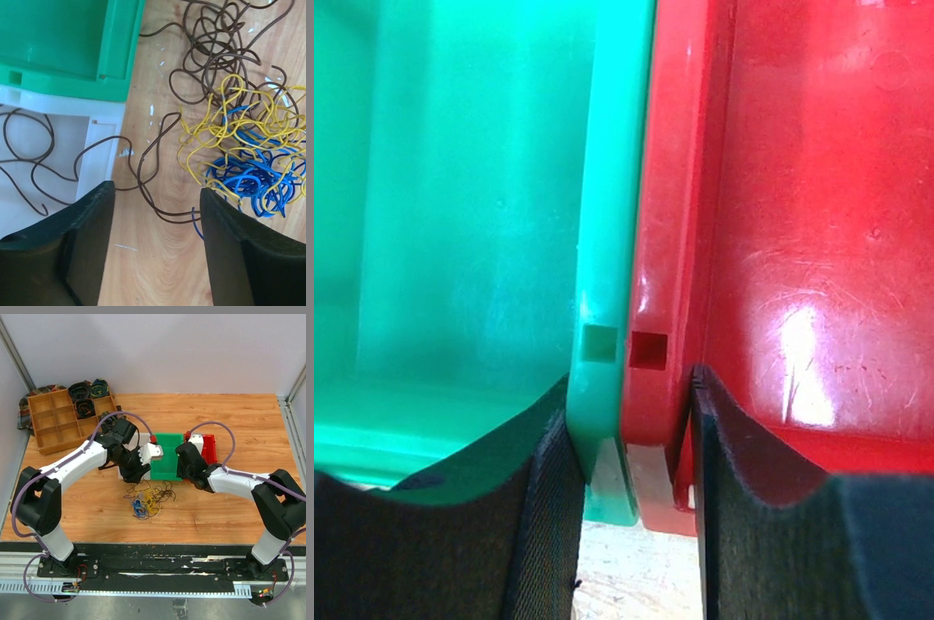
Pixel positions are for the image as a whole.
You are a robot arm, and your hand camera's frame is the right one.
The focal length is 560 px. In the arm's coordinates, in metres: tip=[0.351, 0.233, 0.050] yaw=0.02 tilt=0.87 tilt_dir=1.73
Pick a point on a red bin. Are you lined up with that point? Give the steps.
Red bin: at (898, 193)
Where the gripper would land if lowered vertically: (643, 379)
Error right in the image ≈ 0.073 m
Error up in the image ≈ 0.055 m
Image right, in the arm's axes = (cos(yaw), sin(yaw)) = (cos(0.02), sin(0.02)) = (1.000, 0.020)
Image up, in the arm's axes = (-sin(yaw), cos(yaw)) = (-0.020, 1.000)
Move = error right × image right + error up × image up = 0.073 × (1.000, 0.020) + 0.055 × (-0.020, 1.000) = (0.072, 0.056) m
New position = tip + move = (0.351, 0.233) + (0.072, 0.056) = (0.423, 0.289) m
Distance to move = √(0.072² + 0.056²) = 0.091 m
Lined up (within 0.02 m)? 0.091 ≥ 0.02, so no
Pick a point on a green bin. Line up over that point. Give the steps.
Green bin: at (383, 193)
Where the gripper would land if lowered vertically: (643, 379)
Error right in the image ≈ -0.098 m
Error up in the image ≈ 0.058 m
Image right, in the arm's axes = (cos(yaw), sin(yaw)) = (cos(0.02), sin(0.02)) = (1.000, 0.020)
Image up, in the arm's axes = (-sin(yaw), cos(yaw)) = (-0.020, 1.000)
Move = error right × image right + error up × image up = -0.098 × (1.000, 0.020) + 0.058 × (-0.020, 1.000) = (-0.099, 0.056) m
New position = tip + move = (0.351, 0.233) + (-0.099, 0.056) = (0.252, 0.289) m
Distance to move = √((-0.099)² + 0.056²) = 0.114 m
Lined up to begin with (within 0.02 m)? 0.114 ≥ 0.02, so no
